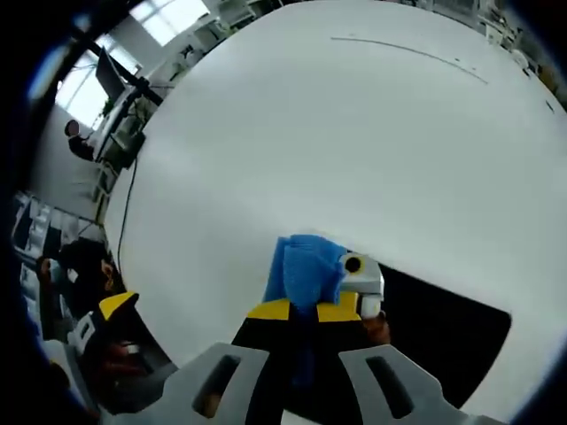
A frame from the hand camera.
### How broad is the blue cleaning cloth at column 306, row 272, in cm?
Best guess: 4.3 cm.

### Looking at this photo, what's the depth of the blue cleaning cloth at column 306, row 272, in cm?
The blue cleaning cloth at column 306, row 272 sits about 10.2 cm away.

